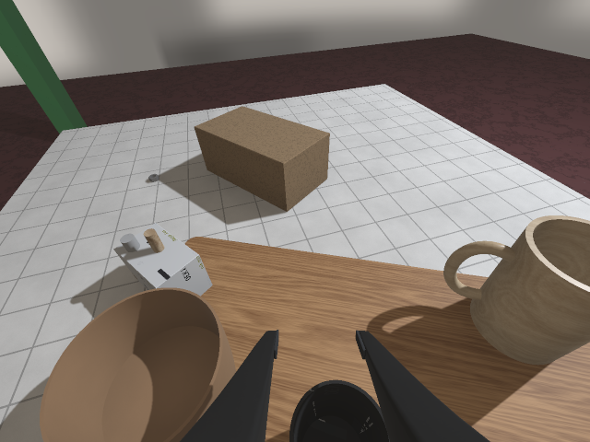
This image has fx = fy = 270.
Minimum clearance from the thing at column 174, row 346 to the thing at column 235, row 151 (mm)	172 millimeters
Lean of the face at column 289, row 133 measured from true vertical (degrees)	90 degrees
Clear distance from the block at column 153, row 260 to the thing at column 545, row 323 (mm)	217 millimeters
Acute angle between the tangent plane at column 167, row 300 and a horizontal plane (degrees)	89 degrees
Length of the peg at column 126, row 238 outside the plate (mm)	13 millimeters
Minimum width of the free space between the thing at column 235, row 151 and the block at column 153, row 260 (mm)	135 millimeters
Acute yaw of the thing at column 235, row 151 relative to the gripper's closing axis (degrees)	39 degrees
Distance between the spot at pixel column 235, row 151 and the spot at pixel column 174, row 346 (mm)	239 millimeters
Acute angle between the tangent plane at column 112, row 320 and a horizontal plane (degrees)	89 degrees
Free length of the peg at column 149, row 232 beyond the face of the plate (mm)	22 millimeters
